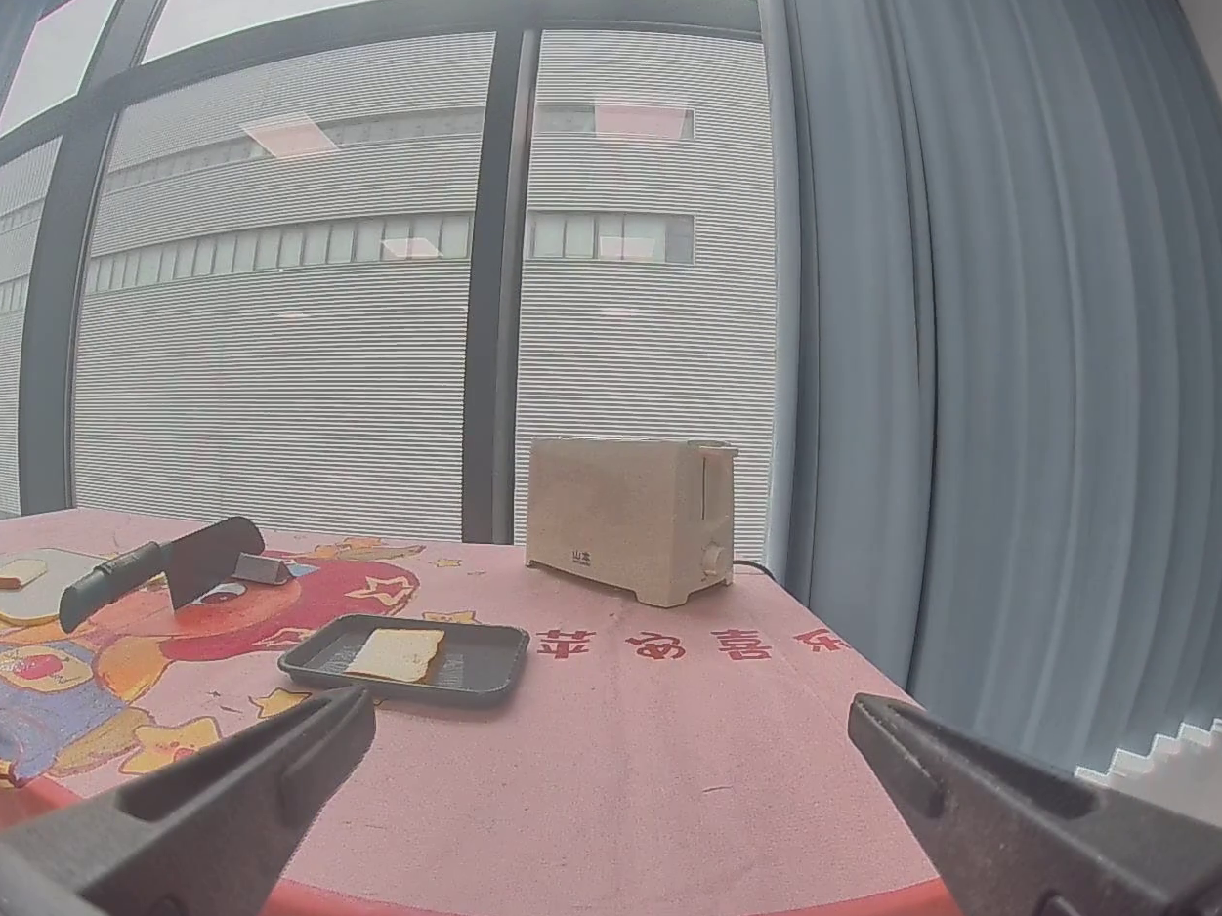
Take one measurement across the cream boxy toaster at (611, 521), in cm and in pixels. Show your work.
Real size: about 23.8 cm
Edge pixels: (527, 518), (733, 526)
Size in the image = sqrt((733 - 527)^2 + (526 - 518)^2) = 206 px
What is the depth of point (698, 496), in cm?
49.9
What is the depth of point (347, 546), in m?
0.640
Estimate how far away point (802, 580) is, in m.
0.884
